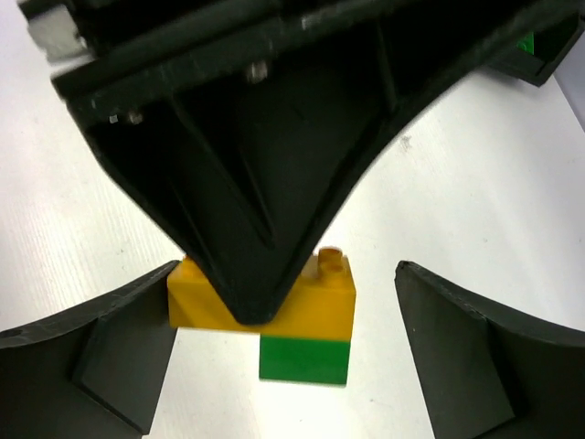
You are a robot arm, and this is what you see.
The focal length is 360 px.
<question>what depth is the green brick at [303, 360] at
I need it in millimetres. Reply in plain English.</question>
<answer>Looking through the camera, the green brick at [303, 360] is about 114 mm away.</answer>
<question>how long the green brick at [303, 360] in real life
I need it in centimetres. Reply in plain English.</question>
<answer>The physical length of the green brick at [303, 360] comes to roughly 2.8 cm.</answer>
